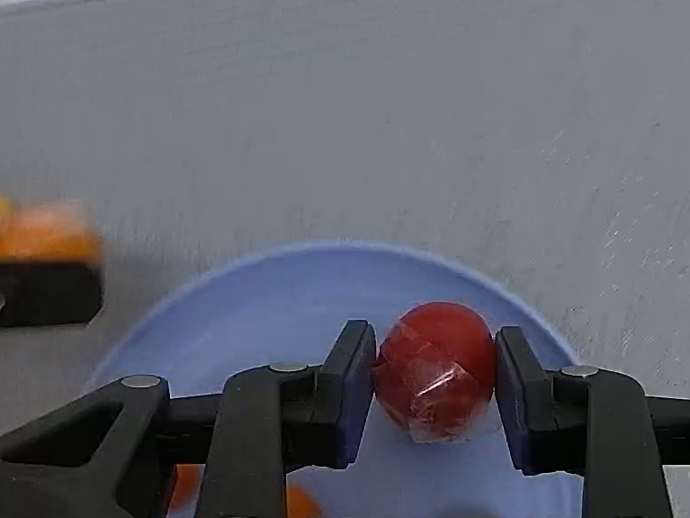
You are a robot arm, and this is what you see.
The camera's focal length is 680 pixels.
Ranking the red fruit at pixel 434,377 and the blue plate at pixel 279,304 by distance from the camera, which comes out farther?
The blue plate is deeper.
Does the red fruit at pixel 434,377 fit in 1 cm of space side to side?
No
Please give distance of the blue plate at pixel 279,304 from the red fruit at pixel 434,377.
Around 13 cm.
